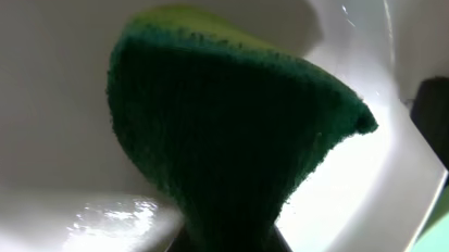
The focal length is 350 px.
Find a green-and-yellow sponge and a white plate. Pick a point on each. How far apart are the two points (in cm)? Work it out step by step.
Green-and-yellow sponge: pixel (226, 125), depth ≈ 6.9 cm
White plate: pixel (8, 49), depth ≈ 8.2 cm
Gap in the image plane ≈ 5.4 cm
Depth gap = 8.2 - 6.9 = 1.3 cm
Straight-line distance = √(gap in the image plane² + depth gap²) = √(5.4² + 1.3²) = 5.6 cm
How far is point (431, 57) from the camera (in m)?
0.108
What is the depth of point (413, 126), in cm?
11.7
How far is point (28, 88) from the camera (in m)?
0.087
